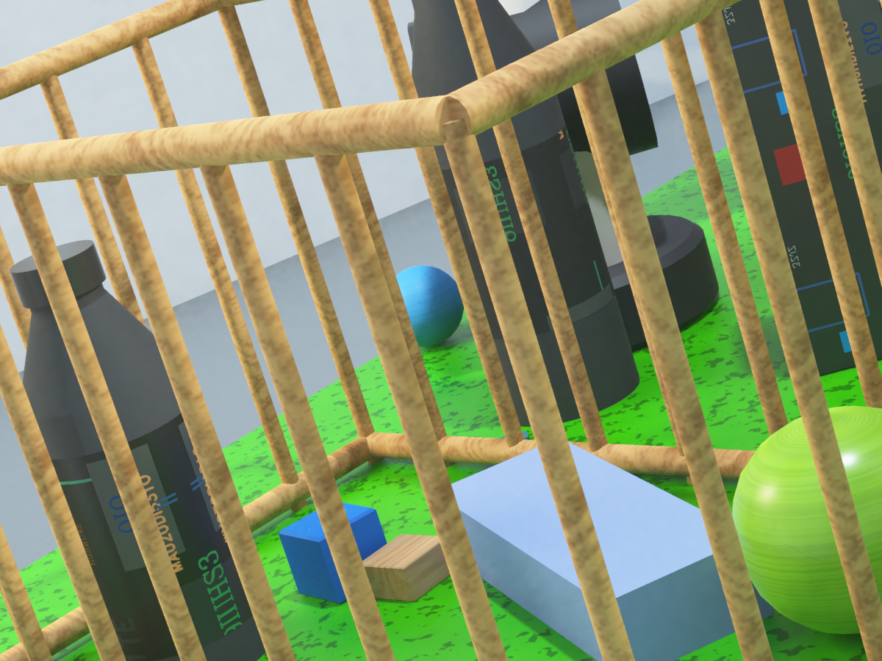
Taking 33 cm as the threshold, is the spot at [814, 441] beyond it from the camera?
Yep.

Camera-to-spot at [377, 576] range (cm)? No need to be exact.
80 cm.

checking depth order, the bottle at [153, 460] or the spot at [384, 99] nearer the camera?
The bottle at [153, 460].

Which of these is closer to the viewer: the ball at [431, 303] or the spot at [777, 203]?
The spot at [777, 203].

Along the viewing direction, how far away is the block at [633, 547] (cm)? No need to be exact.
71 cm.

Please tell me the depth of the spot at [569, 465] as seen from the camera. Give it in cm. No need to be exact.
51 cm.

